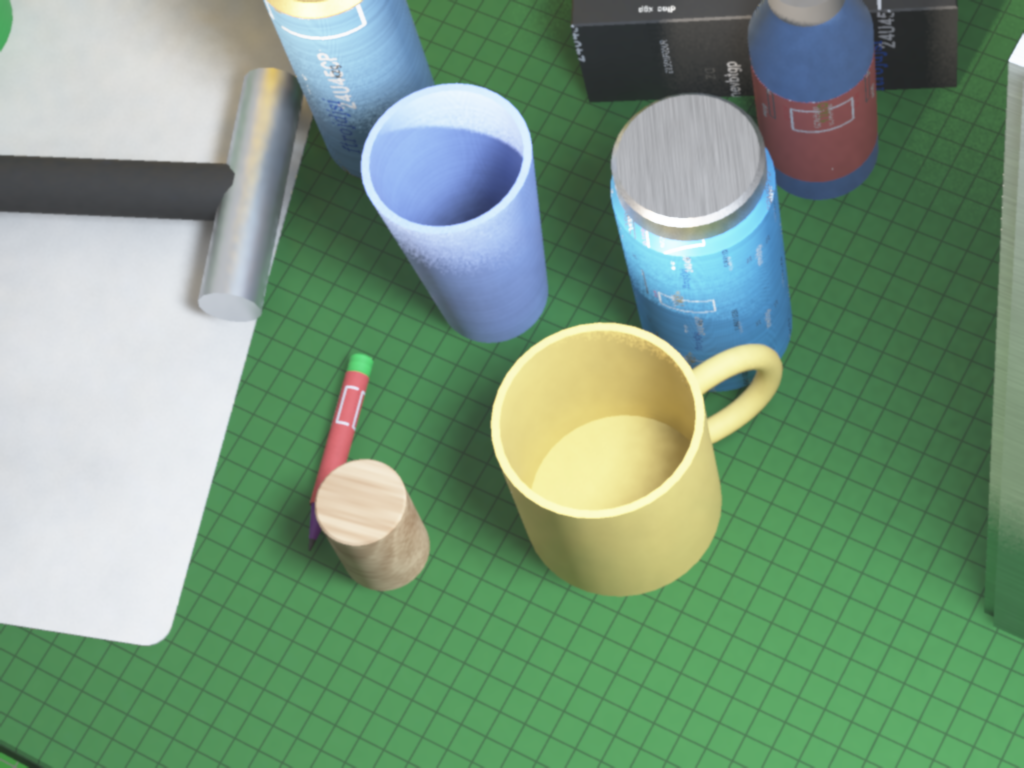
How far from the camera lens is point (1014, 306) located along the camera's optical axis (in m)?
0.700

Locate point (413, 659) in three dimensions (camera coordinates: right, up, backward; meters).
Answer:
(-0.039, -0.108, -0.971)

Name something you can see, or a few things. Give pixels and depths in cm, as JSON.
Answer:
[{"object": "hammer", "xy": [188, 192], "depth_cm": 105.1}, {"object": "cylinder", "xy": [372, 524], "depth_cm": 94.2}]

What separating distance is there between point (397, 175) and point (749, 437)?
175 mm

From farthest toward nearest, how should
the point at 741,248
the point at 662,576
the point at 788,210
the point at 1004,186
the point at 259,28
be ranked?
the point at 259,28
the point at 788,210
the point at 662,576
the point at 741,248
the point at 1004,186

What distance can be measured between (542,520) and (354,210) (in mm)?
208

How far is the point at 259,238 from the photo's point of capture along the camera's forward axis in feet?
3.406

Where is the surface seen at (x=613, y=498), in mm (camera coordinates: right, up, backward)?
(40, -46, -983)

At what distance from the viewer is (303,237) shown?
1.062 metres

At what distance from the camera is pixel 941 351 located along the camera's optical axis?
0.992 m

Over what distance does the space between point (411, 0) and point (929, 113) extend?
0.238m

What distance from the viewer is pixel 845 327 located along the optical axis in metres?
1.004

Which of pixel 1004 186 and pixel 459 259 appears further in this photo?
pixel 459 259

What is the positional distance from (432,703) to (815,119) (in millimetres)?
274

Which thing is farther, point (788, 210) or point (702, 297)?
point (788, 210)

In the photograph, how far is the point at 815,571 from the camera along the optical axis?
961 millimetres

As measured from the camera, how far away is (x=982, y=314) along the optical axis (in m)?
0.997

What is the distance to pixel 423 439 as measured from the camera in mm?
1011
